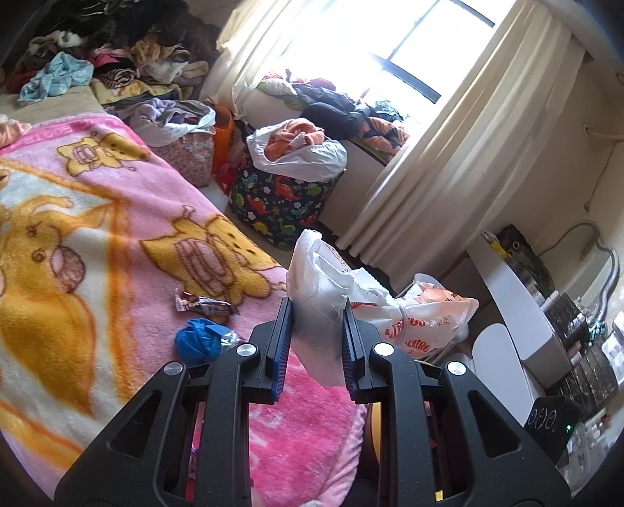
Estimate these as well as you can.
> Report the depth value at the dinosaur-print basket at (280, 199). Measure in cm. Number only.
112.6
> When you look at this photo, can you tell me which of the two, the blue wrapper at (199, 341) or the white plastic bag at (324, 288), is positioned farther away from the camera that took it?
blue wrapper
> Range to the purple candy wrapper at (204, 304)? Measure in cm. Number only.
25.8
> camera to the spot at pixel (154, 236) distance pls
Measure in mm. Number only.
283
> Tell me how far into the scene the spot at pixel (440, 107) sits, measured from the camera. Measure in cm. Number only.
96.6
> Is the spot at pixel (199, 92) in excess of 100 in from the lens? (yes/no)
No
